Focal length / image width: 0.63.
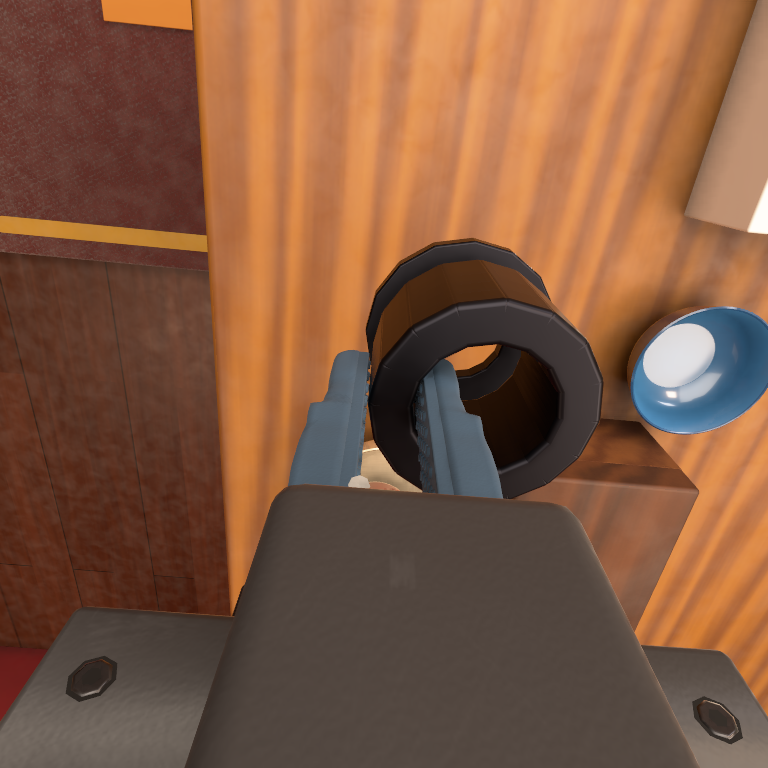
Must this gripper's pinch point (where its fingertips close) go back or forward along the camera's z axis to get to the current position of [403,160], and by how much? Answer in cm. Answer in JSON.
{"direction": "forward", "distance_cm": 25.8}

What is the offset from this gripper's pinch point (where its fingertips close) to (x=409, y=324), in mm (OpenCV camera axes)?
(4, -14, -26)

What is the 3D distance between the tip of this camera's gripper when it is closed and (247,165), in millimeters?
344

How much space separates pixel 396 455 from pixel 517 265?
0.299 ft

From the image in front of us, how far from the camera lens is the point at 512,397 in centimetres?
18.8

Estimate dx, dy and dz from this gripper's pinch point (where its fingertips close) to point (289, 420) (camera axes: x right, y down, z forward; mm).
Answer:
(-106, 43, 374)

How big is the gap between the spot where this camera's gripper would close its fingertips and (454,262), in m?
0.05

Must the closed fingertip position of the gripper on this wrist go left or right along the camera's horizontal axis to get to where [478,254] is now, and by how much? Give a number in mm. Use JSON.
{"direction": "right", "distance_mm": 34}

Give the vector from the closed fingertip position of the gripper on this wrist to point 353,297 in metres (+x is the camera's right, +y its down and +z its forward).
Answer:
(-0.033, -0.081, 0.312)

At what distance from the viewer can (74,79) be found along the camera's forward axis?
3.480ft

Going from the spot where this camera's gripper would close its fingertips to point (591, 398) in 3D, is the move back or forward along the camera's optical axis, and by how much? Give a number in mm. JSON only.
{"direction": "back", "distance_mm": 21}

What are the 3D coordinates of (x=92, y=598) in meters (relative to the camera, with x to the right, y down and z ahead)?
(-1.057, 0.778, 1.798)

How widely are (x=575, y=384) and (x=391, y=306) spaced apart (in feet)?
0.23

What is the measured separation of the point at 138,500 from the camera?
159.7cm

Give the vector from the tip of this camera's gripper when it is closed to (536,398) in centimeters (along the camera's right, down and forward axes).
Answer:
(4.9, 0.8, 0.1)

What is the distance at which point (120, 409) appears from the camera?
1449mm

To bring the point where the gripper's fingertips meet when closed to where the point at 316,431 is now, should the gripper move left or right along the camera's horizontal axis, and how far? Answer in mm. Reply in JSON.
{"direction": "left", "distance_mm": 19}

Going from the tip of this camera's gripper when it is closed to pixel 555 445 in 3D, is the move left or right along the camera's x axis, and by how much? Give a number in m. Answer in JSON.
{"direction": "right", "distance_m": 0.051}

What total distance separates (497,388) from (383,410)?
0.274 ft

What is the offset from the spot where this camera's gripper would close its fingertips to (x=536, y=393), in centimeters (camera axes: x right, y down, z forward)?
(5.0, 0.6, 0.2)
